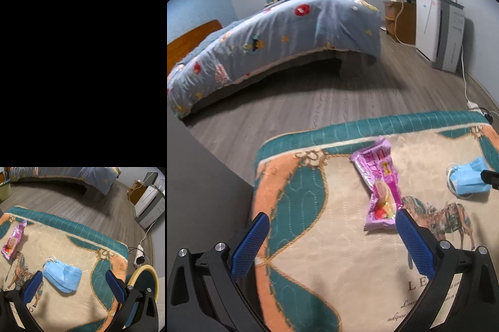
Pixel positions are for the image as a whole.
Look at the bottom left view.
**Is the rug at pixel (62,300) in excess of 0.07 meters from the lens? Write 1 for yes and 0 for no.**
1

**does the spot at (49,229) sit further than 0.089 meters away from the lens
Write 1 for yes and 0 for no.**
1

**Is the separation between the spot at (128,243) and the camera under 0.4 meters? Write 1 for yes and 0 for no.**
0

**Does the spot at (135,230) appear closer to the camera than the spot at (115,307) in this picture? Write 1 for yes and 0 for no.**
0

**How far is the rug at pixel (62,300) to the spot at (49,229)?**
They're about 0.181 meters apart.

**If I drew a straight line from the spot at (135,230) to the spot at (101,236), how long would it be?**
My estimate is 0.773 meters.

**From where this photo was taken, how far away is the spot at (77,252)?**
The depth is 0.190 meters.

**What's the distance from my viewpoint to the spot at (49,188)?**
It's 0.663 meters away.

